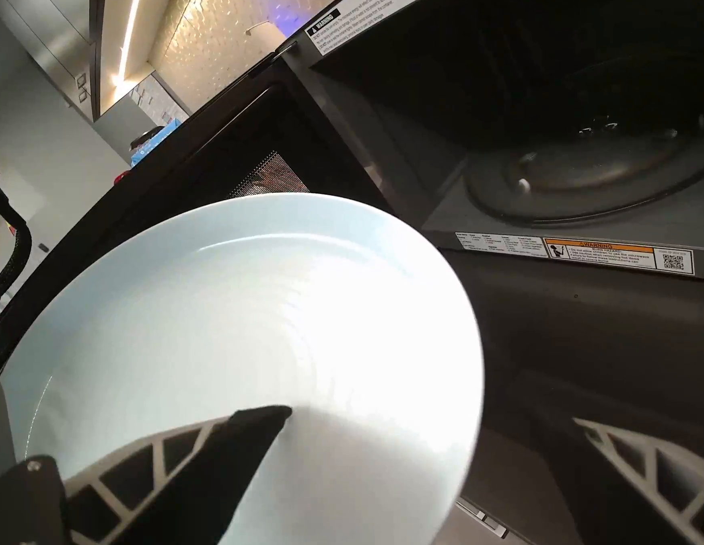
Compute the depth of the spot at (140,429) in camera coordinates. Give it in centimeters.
14.4 centimeters.

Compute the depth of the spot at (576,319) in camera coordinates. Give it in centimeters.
31.9 centimeters.

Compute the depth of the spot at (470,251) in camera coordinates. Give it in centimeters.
47.6 centimeters.

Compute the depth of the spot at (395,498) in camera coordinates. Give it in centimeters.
9.6 centimeters.

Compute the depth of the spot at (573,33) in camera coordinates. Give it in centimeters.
49.4 centimeters.

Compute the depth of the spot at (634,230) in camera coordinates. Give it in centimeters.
29.1 centimeters.

